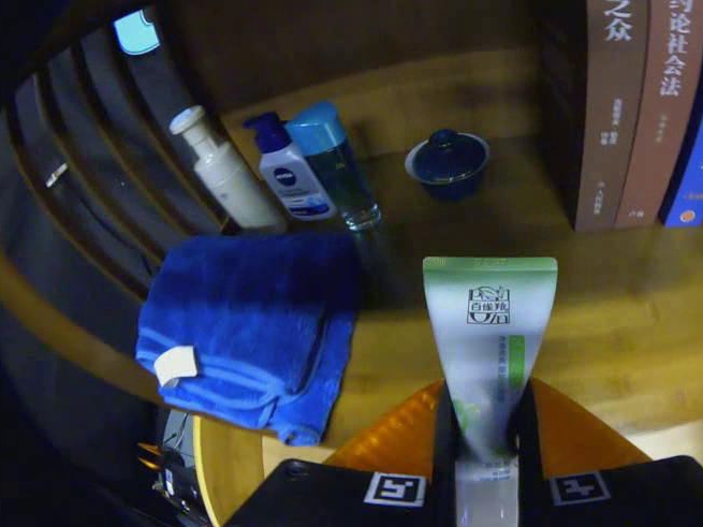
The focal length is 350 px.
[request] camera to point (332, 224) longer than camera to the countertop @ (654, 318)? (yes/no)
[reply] Yes.
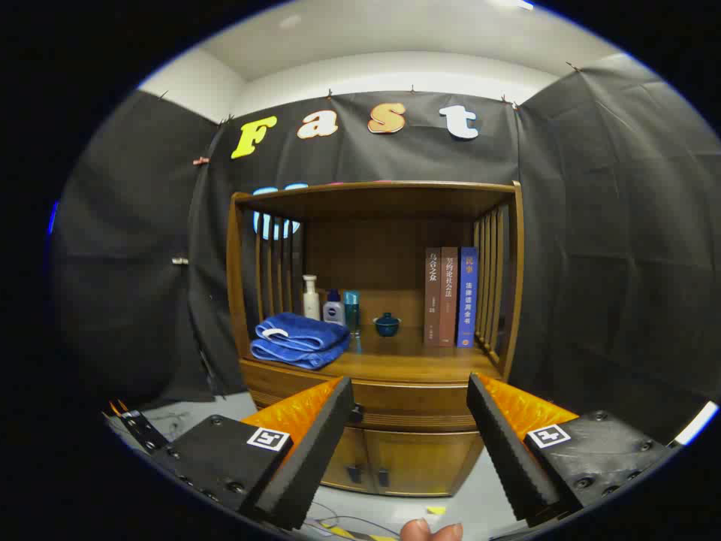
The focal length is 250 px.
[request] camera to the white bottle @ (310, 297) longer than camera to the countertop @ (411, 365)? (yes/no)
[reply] Yes.
